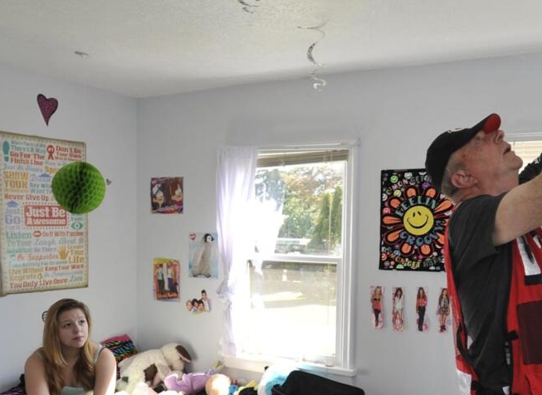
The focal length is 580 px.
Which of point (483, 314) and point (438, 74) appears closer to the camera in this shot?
point (483, 314)

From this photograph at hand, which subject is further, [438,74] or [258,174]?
[258,174]

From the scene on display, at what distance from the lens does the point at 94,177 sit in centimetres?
285

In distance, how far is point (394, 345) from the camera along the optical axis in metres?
3.03

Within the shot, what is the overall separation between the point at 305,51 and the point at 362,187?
2.55ft

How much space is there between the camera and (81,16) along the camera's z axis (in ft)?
8.29

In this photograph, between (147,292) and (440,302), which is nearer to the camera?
(440,302)

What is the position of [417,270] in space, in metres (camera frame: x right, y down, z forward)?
(0.78, 0.38, 2.97)

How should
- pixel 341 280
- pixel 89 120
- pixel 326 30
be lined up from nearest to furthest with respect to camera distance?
pixel 326 30
pixel 341 280
pixel 89 120

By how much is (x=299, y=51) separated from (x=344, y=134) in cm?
57

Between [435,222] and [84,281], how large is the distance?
226 cm

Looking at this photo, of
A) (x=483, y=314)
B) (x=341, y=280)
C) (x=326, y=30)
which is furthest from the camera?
(x=341, y=280)

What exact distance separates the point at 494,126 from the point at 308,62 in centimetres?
181

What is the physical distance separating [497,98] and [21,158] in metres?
2.64

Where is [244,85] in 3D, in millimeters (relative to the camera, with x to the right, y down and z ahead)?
(-152, -678, 3711)

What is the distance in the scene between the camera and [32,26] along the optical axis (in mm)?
2703

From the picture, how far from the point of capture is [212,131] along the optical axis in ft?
12.6

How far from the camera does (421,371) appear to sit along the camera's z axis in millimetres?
2930

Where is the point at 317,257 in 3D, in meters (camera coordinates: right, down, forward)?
(0.28, 0.36, 3.40)

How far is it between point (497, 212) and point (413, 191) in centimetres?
177

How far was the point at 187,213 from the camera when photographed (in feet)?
12.9

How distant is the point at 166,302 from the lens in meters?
4.01

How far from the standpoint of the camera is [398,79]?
311 centimetres
